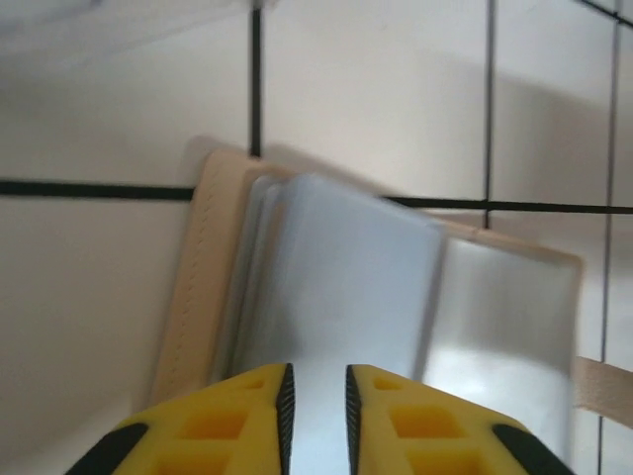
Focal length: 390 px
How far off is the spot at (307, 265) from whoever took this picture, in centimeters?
Around 10.8cm.
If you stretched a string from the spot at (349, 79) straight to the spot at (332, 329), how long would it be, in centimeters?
Around 7.8cm.
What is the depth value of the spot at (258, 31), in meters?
Around 0.109m.
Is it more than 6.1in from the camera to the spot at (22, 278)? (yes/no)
No.
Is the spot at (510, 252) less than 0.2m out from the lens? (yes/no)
Yes.
